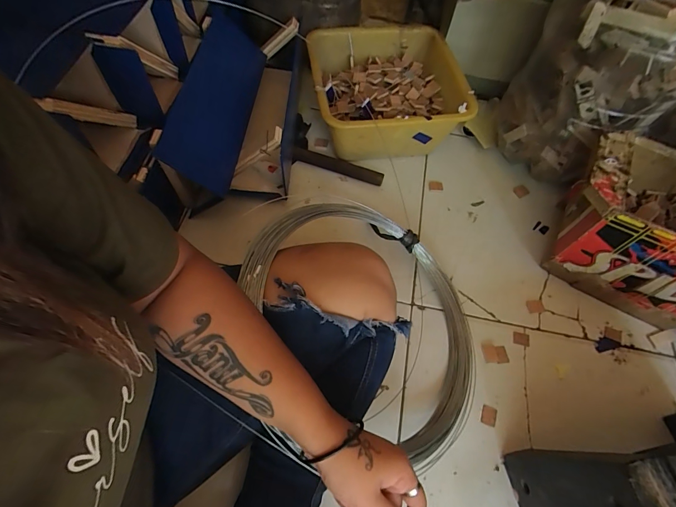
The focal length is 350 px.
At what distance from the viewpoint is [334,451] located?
0.28 m

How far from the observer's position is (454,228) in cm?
62.7

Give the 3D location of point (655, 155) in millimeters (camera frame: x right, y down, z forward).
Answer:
(464, -144, 508)

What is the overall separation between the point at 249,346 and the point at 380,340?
0.15m

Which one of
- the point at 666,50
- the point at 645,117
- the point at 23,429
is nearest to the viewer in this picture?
the point at 23,429

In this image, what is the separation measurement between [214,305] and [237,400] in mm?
84

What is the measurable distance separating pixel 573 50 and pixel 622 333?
0.43 m

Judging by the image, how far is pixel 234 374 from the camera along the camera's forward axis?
0.29m

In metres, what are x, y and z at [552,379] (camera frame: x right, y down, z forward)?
(0.309, 0.181, 0.500)

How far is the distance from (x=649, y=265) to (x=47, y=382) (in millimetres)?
633

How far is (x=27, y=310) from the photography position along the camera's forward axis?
0.504 ft

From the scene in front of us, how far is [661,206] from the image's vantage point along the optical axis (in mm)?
539

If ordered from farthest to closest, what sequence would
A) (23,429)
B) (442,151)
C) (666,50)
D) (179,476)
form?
(442,151), (666,50), (179,476), (23,429)

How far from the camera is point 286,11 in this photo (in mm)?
668

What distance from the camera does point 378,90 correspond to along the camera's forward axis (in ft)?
2.08

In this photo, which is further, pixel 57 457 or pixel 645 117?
pixel 645 117

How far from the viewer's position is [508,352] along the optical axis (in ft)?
1.69

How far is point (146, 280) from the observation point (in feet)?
0.88

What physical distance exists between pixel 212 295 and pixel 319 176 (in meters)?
0.41

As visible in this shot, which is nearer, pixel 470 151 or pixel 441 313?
pixel 441 313

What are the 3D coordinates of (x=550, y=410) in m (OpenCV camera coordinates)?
(0.293, 0.217, 0.479)

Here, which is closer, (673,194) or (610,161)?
(610,161)

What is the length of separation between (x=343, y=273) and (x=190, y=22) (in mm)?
537
